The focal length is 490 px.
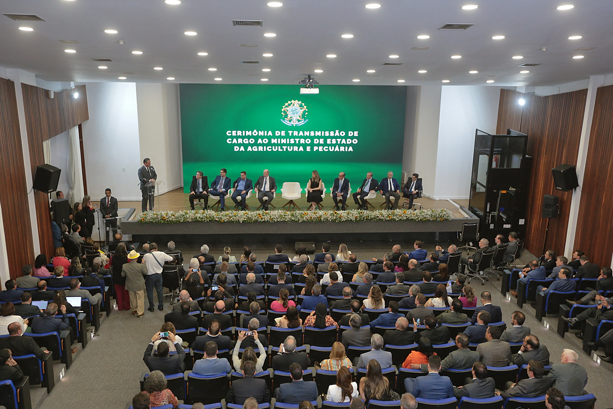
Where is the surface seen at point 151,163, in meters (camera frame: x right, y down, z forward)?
(-4.68, -1.24, 14.88)

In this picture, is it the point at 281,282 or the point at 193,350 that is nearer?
the point at 193,350

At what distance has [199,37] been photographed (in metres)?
5.52

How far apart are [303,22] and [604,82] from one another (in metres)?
7.17

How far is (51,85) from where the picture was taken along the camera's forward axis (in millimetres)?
10938

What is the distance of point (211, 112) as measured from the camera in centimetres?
1620

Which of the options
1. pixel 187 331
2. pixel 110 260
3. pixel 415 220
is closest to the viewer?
pixel 187 331

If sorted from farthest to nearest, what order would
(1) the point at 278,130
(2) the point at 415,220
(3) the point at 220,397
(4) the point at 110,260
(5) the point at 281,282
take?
(1) the point at 278,130 > (2) the point at 415,220 > (4) the point at 110,260 > (5) the point at 281,282 > (3) the point at 220,397

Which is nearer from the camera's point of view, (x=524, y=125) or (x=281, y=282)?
(x=281, y=282)

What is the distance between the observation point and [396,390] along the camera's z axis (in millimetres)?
5316

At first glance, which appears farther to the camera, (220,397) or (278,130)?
(278,130)

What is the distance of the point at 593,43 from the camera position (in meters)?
5.64

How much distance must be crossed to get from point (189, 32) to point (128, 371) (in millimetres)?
4402

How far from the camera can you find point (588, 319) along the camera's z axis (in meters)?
7.07

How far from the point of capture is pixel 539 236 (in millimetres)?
11586

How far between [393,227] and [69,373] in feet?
25.8

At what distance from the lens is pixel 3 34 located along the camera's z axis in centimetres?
538

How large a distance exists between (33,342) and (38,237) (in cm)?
461

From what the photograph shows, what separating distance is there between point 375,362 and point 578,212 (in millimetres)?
7396

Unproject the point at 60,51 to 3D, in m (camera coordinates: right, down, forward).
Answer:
(-3.30, -2.05, 6.62)

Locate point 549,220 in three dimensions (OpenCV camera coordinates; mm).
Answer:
(5419, 350, 11008)

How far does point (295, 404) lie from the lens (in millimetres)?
4449

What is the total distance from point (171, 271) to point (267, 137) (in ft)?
29.1
